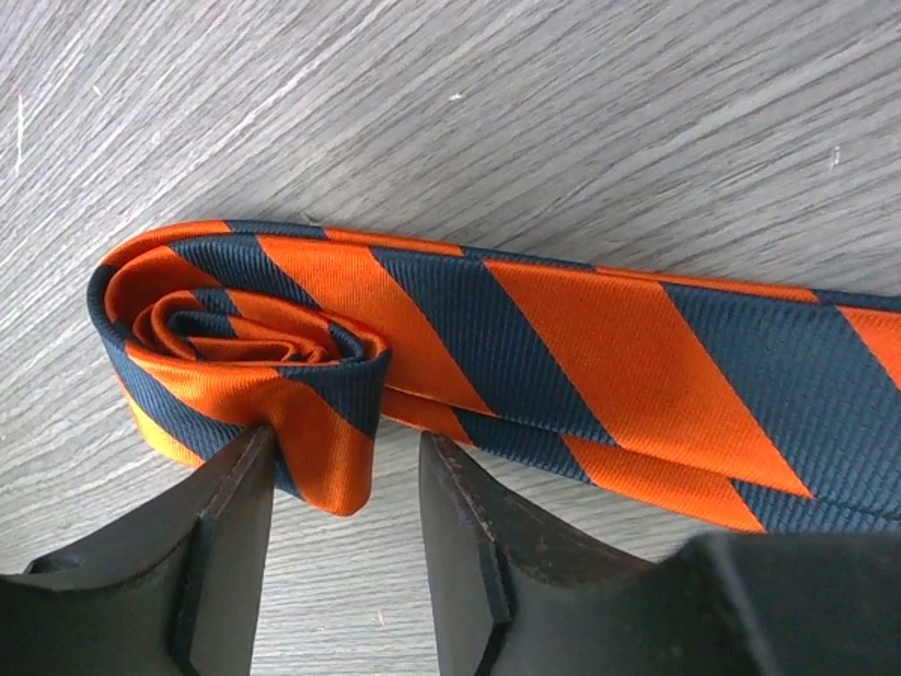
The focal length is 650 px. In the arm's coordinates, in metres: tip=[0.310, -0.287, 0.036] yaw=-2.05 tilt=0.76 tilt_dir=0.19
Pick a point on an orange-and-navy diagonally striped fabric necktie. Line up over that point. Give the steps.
Orange-and-navy diagonally striped fabric necktie: at (773, 407)
Going straight down, the gripper lands at: (340, 442)
Offset right in the picture ≈ 0.082 m
Offset up in the picture ≈ 0.022 m
Picture right, in the arm's axes = (cos(yaw), sin(yaw)) = (cos(-2.05), sin(-2.05)) = (-0.461, -0.887)
Picture up, in the arm's axes = (-sin(yaw), cos(yaw)) = (0.887, -0.461)
Move = offset right × picture right + offset up × picture up = 0.082 × (-0.461, -0.887) + 0.022 × (0.887, -0.461) = (-0.018, -0.083) m
Goal = tip + move = (0.310, -0.287) + (-0.018, -0.083) = (0.292, -0.370) m
Length of the move = √((-0.018)² + (-0.083)²) = 0.085 m
Lined up already (within 0.02 m)? 0.085 ≥ 0.02, so no
